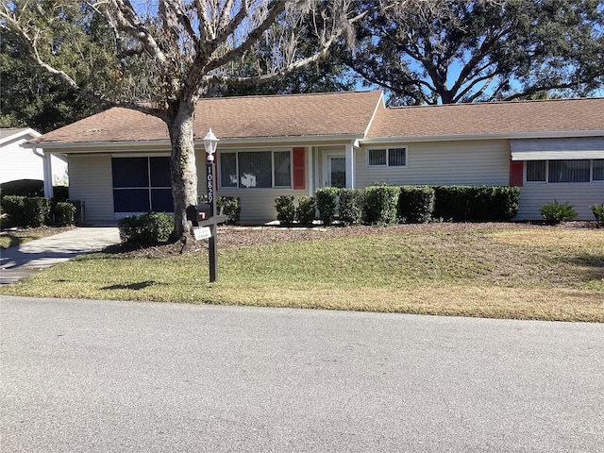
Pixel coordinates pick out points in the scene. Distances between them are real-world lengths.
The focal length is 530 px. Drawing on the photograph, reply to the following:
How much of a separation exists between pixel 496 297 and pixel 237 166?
10888 millimetres

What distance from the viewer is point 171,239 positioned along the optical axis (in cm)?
1187

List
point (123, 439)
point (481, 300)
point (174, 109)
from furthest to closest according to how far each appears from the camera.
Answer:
point (174, 109)
point (481, 300)
point (123, 439)

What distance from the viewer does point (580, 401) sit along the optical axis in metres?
3.99

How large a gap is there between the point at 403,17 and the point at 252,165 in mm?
6272

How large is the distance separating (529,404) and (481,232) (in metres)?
8.67

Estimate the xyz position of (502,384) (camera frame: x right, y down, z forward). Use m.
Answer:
(1.63, 1.29, 4.34)

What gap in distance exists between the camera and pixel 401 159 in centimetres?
1678

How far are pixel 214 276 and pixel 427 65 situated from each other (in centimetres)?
2591

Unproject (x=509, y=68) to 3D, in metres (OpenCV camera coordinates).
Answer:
(11.45, -8.74, 29.44)

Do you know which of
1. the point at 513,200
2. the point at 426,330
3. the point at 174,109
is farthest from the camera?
the point at 513,200

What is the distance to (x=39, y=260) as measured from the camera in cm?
1130

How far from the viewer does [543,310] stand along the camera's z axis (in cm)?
671

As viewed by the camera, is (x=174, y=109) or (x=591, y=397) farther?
(x=174, y=109)

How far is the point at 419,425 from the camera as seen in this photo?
3631mm

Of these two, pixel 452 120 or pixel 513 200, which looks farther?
pixel 452 120

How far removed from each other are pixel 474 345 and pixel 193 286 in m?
4.56

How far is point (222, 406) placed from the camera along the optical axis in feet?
13.0

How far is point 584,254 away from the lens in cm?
994

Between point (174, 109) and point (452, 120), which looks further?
point (452, 120)

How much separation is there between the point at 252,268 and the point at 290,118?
8633mm

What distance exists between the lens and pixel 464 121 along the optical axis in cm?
1727

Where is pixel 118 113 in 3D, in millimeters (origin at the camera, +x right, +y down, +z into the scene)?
(-6979, -4288, 20250)
